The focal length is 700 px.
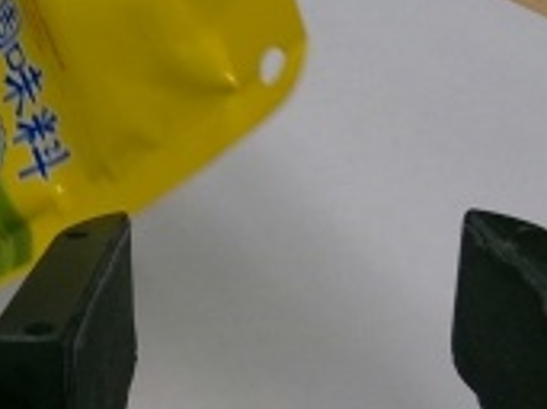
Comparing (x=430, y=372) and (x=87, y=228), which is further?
(x=430, y=372)

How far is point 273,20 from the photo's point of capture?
6.29 inches

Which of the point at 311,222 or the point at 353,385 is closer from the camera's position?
the point at 353,385

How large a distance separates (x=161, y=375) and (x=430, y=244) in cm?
13.8

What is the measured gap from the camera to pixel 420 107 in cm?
41.3

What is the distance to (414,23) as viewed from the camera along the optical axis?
49.0 cm

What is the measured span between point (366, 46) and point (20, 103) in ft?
1.05

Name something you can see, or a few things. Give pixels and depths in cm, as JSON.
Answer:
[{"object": "pouch", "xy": [39, 36], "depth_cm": 17.7}]

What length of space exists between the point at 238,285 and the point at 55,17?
163 millimetres

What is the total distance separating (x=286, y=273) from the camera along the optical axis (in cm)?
31.3

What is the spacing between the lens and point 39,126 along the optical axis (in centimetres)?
18.2

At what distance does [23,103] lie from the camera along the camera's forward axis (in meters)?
0.18

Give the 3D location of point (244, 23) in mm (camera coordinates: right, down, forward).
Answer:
(-7, -41, 160)

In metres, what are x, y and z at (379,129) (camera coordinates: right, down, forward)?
(0.059, -0.042, 0.395)

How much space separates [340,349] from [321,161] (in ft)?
0.41

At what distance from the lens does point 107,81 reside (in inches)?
6.65

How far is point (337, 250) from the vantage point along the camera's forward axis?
1.061 ft

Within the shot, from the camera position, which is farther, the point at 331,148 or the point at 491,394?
the point at 331,148
